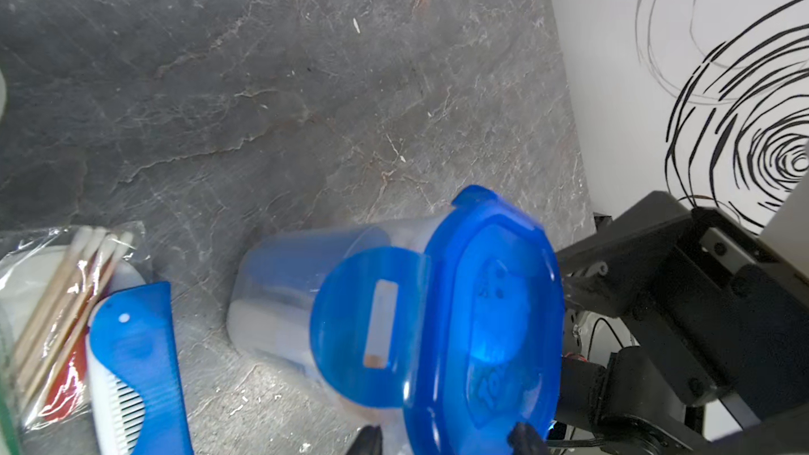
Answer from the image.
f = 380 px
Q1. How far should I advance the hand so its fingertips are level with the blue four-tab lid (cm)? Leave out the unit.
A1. 1.5

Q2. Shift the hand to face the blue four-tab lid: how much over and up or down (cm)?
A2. 0.7 to the right, 0.5 up

